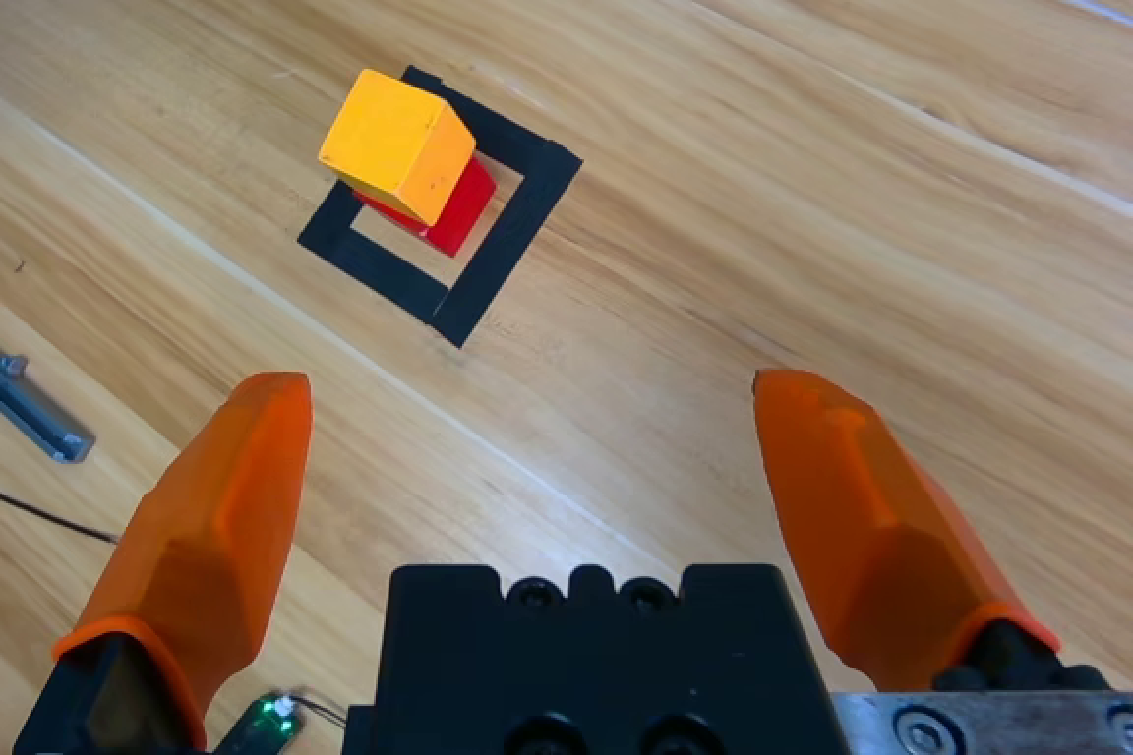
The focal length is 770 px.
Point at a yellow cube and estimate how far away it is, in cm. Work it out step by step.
Pixel: (400, 146)
Edge pixels: (338, 114), (459, 175)
Span in the image = sqrt((459 - 338)^2 + (175 - 114)^2) = 136 px
Real span ≈ 5.1 cm
Distance = focal length * real span / span in the image = 770 * 5.1 / 136 = 28.9 cm
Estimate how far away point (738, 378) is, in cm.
32.2
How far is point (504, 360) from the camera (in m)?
0.347
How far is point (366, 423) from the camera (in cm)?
35.9
